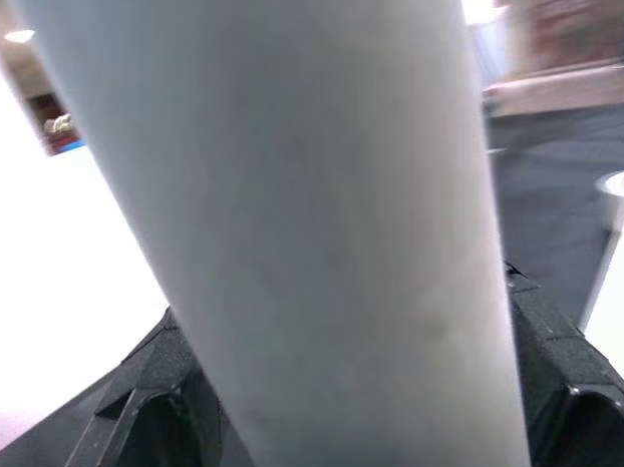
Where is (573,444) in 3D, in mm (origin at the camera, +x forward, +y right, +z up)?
(62, 40, -32)

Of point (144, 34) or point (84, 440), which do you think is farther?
point (84, 440)

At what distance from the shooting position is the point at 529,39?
35.43 inches

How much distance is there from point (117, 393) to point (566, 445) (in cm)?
7.0

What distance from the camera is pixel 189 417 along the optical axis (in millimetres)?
65

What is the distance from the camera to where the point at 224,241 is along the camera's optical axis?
4.6 centimetres

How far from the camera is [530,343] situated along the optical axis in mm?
67

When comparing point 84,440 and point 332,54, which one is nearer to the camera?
point 332,54

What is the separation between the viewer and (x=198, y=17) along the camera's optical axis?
0.04 m

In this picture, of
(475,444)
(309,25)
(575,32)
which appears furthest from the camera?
(575,32)

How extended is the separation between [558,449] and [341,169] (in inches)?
2.24

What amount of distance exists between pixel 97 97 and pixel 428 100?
0.04 m

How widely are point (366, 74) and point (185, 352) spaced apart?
0.172 feet

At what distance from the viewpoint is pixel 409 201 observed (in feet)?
0.15

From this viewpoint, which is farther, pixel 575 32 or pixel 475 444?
pixel 575 32

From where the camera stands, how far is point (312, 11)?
0.121 ft

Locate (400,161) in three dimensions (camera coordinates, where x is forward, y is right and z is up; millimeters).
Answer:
(44, 10, 8)

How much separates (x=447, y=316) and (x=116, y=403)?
51 millimetres

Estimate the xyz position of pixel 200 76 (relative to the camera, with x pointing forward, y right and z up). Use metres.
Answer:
(0.038, -0.011, 0.015)

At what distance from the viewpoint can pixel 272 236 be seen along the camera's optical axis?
0.04m

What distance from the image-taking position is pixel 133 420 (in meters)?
0.06

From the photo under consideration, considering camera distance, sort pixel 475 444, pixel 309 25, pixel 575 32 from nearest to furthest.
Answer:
pixel 309 25
pixel 475 444
pixel 575 32
